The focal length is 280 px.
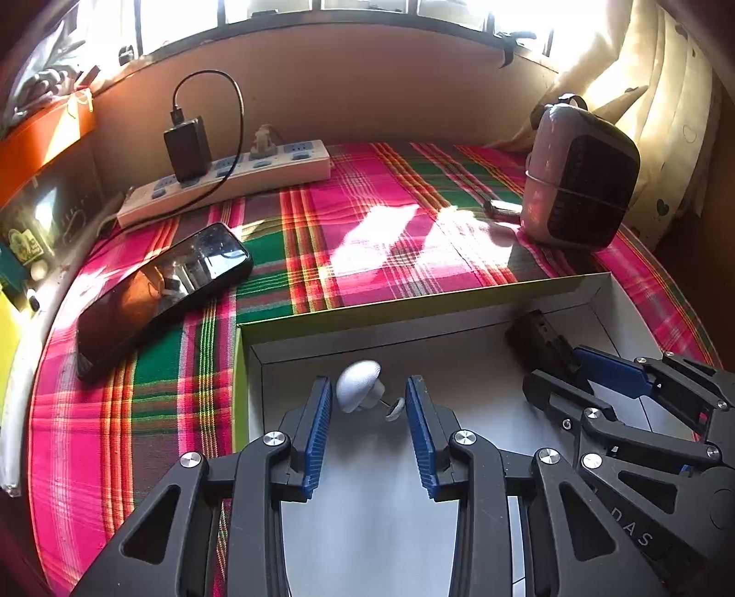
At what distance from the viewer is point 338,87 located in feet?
1.026

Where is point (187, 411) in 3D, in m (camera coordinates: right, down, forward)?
(-0.096, 0.053, 0.122)

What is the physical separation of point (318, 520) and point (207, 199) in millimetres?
293

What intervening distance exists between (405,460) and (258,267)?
15.4 centimetres

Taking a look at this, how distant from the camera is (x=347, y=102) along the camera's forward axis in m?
0.333

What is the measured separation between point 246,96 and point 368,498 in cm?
46.6

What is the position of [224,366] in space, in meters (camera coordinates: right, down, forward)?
(-0.079, 0.030, 0.140)

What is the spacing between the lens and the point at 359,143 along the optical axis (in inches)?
14.17

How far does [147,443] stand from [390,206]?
25.6cm

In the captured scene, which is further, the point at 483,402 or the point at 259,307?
the point at 259,307

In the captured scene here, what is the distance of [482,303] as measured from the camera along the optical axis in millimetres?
139

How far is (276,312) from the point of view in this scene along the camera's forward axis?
16.4 centimetres

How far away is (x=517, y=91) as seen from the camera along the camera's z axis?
330mm

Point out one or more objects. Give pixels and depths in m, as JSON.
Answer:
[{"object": "plaid cloth", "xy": [368, 239], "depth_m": 0.208}, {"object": "phone", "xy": [161, 294], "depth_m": 0.157}, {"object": "small white knob", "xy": [359, 391], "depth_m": 0.109}, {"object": "power strip", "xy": [224, 191], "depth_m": 0.246}, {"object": "white box", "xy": [460, 298], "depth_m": 0.133}]

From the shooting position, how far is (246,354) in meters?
0.117

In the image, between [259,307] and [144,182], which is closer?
[259,307]

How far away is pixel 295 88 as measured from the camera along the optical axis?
0.301 metres
